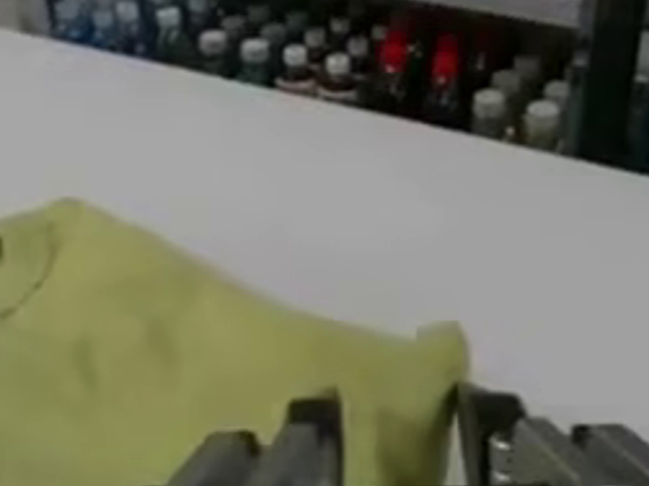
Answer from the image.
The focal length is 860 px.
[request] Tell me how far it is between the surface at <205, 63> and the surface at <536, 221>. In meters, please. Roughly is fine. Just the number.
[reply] 0.93
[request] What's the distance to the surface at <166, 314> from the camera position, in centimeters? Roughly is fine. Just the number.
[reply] 37
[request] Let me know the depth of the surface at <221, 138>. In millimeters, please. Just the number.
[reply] 509
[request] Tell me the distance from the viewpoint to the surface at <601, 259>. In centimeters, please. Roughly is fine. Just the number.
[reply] 39
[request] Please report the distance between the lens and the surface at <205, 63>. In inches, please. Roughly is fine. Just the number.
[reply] 50
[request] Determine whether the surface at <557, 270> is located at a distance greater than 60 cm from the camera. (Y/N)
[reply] N
